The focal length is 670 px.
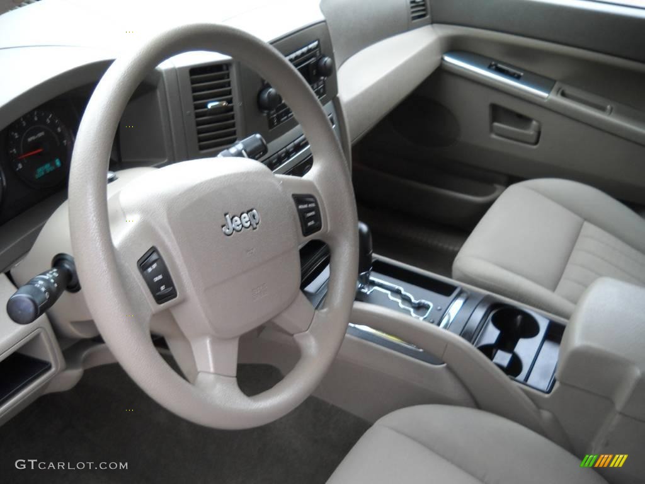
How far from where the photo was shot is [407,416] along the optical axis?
3.73ft

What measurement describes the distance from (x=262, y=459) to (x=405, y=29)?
1.39m

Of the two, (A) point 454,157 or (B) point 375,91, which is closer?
(B) point 375,91

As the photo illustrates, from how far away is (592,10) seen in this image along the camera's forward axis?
200 cm

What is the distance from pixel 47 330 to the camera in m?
0.95

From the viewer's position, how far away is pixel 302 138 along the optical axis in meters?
1.48

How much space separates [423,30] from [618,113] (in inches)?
26.4

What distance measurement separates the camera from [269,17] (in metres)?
1.41

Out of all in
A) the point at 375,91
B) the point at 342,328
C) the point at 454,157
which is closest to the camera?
the point at 342,328

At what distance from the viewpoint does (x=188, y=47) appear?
811 mm

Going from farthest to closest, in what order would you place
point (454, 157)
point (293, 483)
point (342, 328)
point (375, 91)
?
point (454, 157)
point (375, 91)
point (293, 483)
point (342, 328)

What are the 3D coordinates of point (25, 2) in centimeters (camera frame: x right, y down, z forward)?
(-59, -48, 132)

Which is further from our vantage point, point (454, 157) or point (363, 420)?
point (454, 157)

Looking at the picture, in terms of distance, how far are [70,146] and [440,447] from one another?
80cm

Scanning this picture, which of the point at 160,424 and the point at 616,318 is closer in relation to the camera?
the point at 616,318

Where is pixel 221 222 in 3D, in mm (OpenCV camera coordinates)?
(-127, -24, 838)

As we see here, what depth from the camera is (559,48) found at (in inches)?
82.3

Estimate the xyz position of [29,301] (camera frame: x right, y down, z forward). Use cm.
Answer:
(-33, 7, 75)

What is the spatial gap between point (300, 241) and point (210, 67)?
1.36ft

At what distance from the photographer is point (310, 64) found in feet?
4.81

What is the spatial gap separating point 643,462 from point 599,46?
4.54ft

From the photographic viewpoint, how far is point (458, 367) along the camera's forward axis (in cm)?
125

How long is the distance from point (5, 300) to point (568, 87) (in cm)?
180
